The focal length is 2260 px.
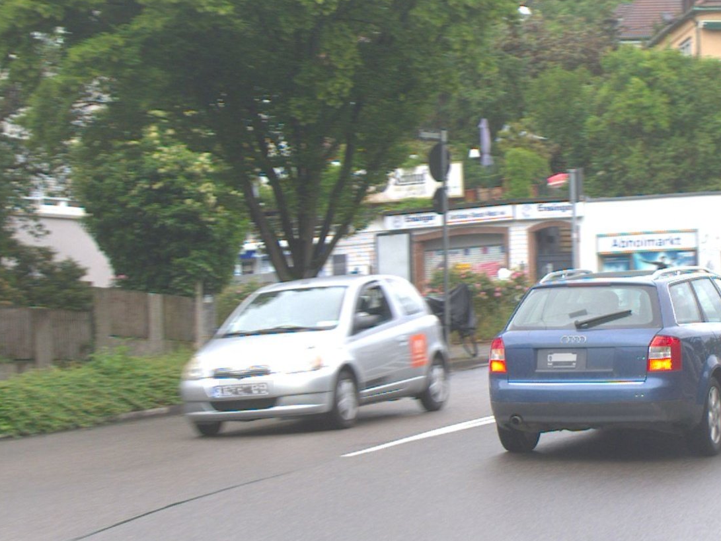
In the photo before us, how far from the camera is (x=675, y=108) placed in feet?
215

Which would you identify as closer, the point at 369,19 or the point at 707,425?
the point at 707,425

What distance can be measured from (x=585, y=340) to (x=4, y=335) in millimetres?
16870

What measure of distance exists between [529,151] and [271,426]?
39.6 meters

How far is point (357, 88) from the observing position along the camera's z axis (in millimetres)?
29918

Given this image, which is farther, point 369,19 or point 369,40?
point 369,19

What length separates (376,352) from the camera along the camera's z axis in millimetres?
22229

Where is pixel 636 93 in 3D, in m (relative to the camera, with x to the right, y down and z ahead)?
(8.04, -5.12, 66.37)

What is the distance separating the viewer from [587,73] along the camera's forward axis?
6724 centimetres

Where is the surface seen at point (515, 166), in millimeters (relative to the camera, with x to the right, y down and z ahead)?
(4313, -2862, 62958)

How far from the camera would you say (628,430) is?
16894 millimetres

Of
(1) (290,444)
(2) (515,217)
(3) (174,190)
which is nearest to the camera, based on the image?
(1) (290,444)

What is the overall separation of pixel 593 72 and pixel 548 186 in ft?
22.3

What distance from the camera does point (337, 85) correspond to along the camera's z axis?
3218cm

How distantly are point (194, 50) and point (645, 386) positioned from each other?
14077 millimetres

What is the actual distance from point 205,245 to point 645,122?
26801 mm

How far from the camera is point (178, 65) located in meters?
29.7

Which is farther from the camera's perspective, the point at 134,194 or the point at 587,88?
the point at 587,88

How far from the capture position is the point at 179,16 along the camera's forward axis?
2916 centimetres

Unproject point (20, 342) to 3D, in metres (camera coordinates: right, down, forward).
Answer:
(-4.94, 1.05, 32.81)

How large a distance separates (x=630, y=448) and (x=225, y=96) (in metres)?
16.2

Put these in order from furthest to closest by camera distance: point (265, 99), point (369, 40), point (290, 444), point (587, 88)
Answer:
point (587, 88) > point (265, 99) > point (369, 40) > point (290, 444)

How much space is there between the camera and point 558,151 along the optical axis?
2488 inches
